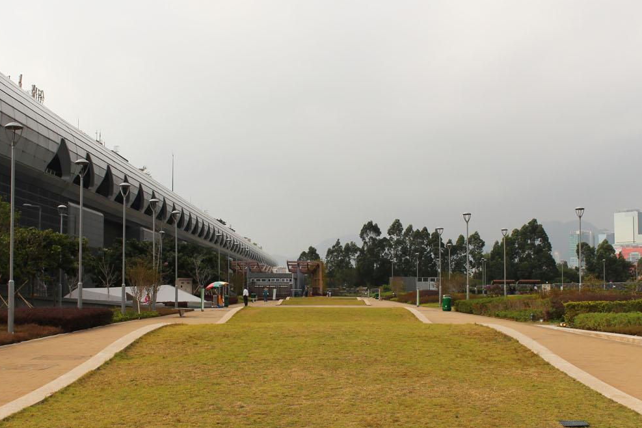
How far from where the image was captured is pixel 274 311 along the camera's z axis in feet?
108

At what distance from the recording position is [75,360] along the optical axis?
13877 mm

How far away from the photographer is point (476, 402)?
28.4 ft

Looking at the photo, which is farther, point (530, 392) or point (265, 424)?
point (530, 392)

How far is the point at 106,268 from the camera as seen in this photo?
4974 cm

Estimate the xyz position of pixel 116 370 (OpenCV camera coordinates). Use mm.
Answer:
(-4017, 3084, 11304)

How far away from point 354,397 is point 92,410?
389 cm

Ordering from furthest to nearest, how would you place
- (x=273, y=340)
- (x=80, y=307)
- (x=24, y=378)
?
(x=80, y=307)
(x=273, y=340)
(x=24, y=378)

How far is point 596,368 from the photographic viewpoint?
40.3ft

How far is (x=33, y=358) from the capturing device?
1446 cm

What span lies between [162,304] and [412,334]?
3496cm

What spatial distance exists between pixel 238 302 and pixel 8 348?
44.4m

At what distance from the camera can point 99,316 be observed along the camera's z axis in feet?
83.4

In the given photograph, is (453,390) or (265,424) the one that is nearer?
(265,424)

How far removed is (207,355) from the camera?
12722mm

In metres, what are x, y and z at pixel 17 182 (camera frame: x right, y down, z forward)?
(-22.84, -2.32, 43.80)

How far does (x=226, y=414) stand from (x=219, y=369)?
10.9ft

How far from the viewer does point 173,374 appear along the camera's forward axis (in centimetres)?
1088

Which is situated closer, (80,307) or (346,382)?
(346,382)

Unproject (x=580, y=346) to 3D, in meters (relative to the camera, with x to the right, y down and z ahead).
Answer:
(7.16, 3.68, 16.09)

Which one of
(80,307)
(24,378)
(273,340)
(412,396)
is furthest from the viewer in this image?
(80,307)

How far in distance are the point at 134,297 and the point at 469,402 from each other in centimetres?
3522

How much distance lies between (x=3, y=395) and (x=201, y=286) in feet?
128
